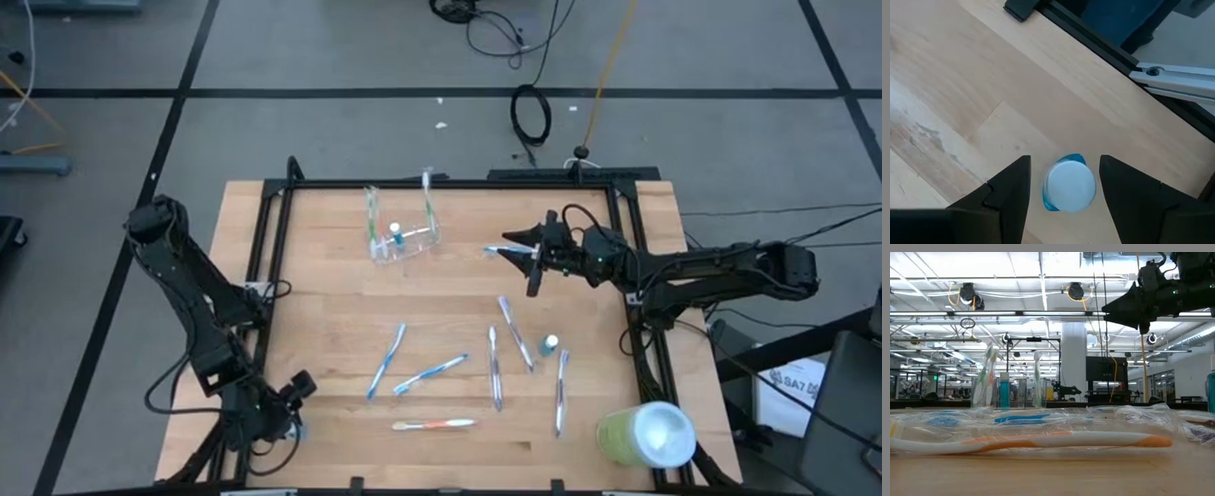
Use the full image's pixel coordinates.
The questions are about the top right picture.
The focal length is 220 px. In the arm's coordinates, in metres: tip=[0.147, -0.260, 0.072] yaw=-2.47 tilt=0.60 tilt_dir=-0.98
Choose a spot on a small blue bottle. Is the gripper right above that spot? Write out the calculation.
Small blue bottle: pixel (1069, 186)
Going straight down, the gripper lands at: (1064, 162)
Offset right in the picture ≈ 0.000 m
Offset up in the picture ≈ -0.011 m
Picture right, in the arm's axes = (cos(yaw), sin(yaw)) = (cos(-2.47), sin(-2.47)) = (-0.783, -0.622)
Picture up, in the arm's axes = (-sin(yaw), cos(yaw)) = (0.622, -0.783)
Move = offset right * picture right + offset up * picture up = 0.000 * (-0.783, -0.622) + (-0.011) * (0.622, -0.783) = (-0.007, 0.009) m
New position = tip + move = (0.147, -0.260) + (-0.007, 0.009) = (0.140, -0.251) m
Length of the move = sqrt((-0.007)^2 + 0.009^2) = 0.011 m
Lined up (within 0.02 m)? 0.011 < 0.02, so yes
